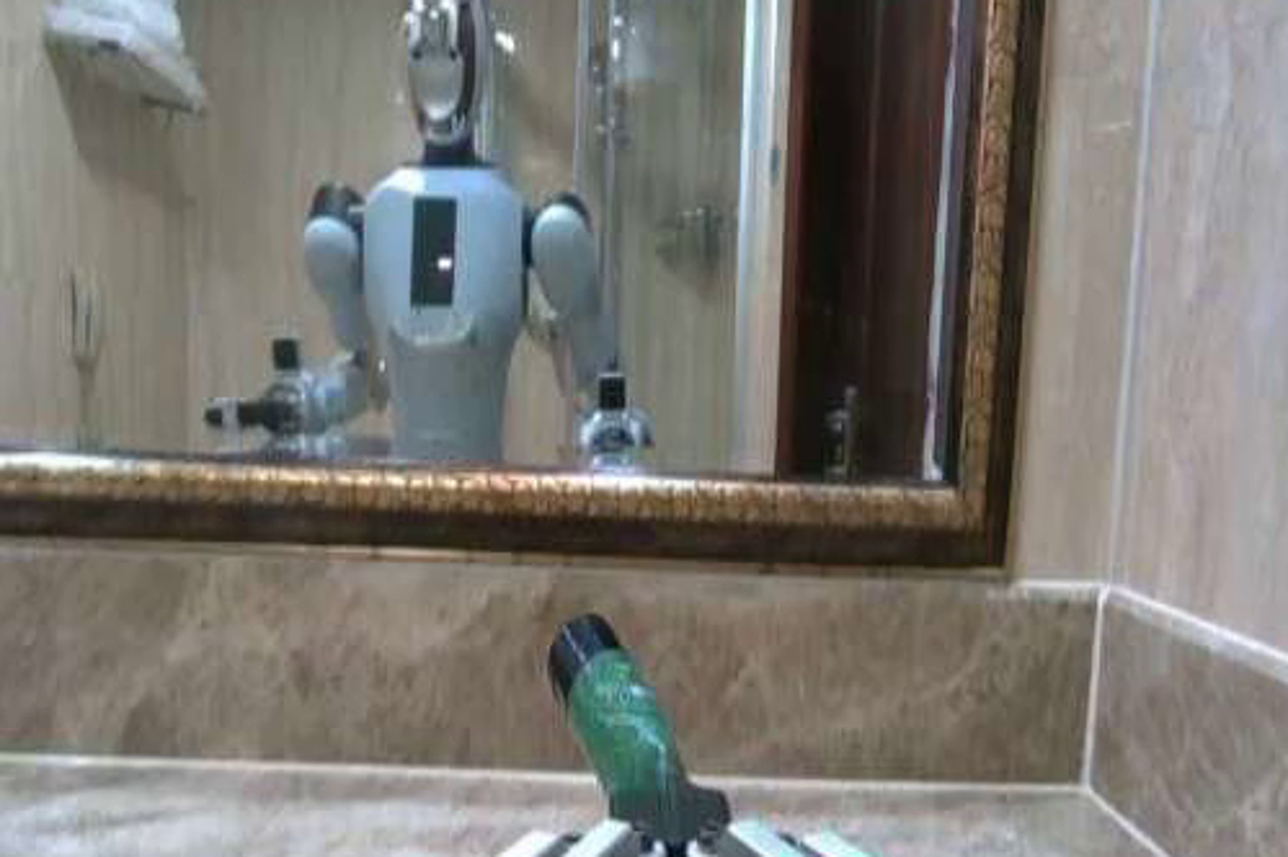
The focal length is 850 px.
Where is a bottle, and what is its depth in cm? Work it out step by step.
Location: (623, 724)
Edges: (583, 750), (663, 713)
Size in the image = √((663 - 583)² + (750 - 713)²) = 88 px
Actual size ≈ 2.6 cm
Depth = focal length × actual size / size in the image = 850 × 2.6 / 88 = 25.1 cm
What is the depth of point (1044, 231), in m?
0.631
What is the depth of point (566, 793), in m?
0.629
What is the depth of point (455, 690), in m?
0.648
